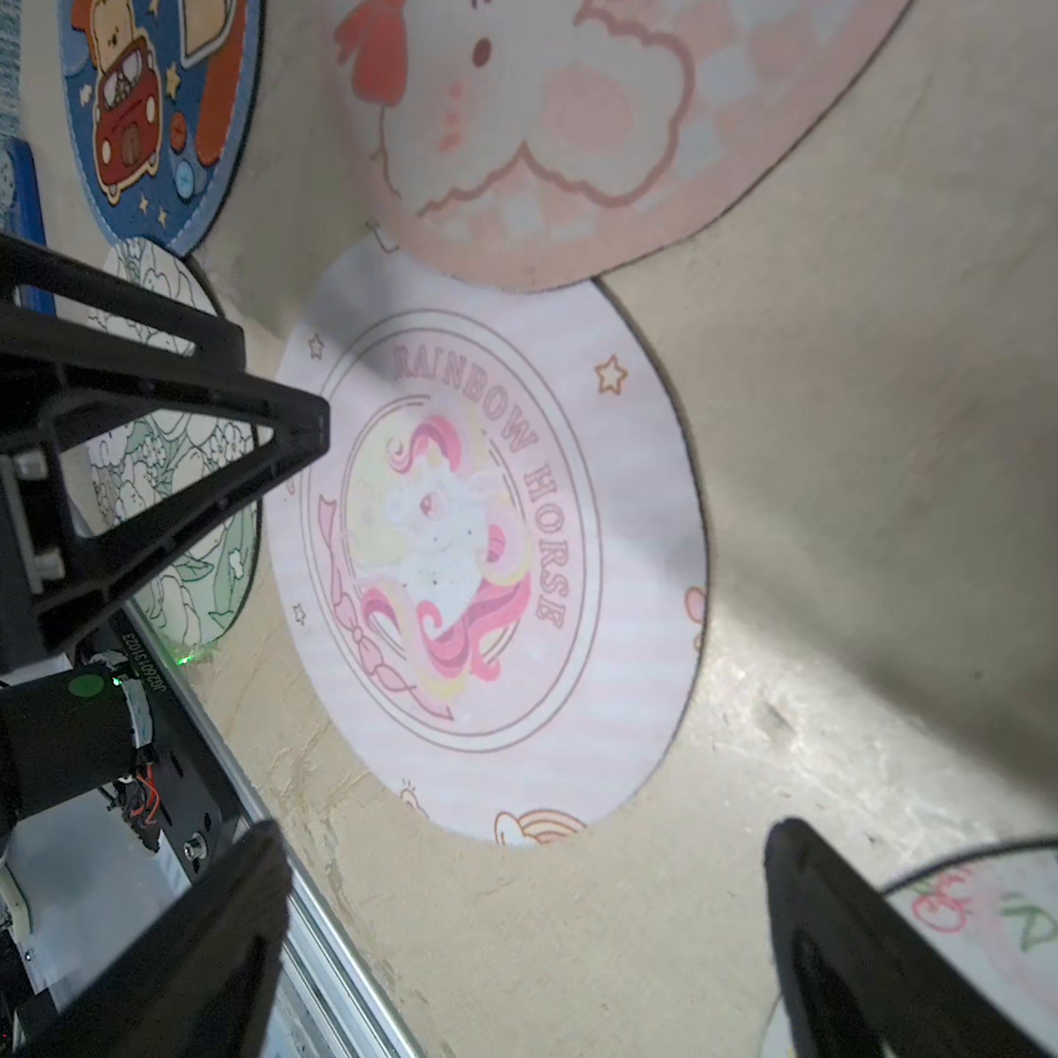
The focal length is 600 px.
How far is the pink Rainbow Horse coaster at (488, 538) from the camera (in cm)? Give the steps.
Real span ≈ 16.0 cm
Edge pixels: (459, 832), (508, 293)
Span in the image = √((508 − 459)² + (832 − 293)²) = 541 px
Depth = focal length × real span ÷ span in the image = 600 × 16.0 ÷ 541 = 17.7 cm
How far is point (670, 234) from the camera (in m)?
0.131
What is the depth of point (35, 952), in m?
0.604
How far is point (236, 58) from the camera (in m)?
0.213
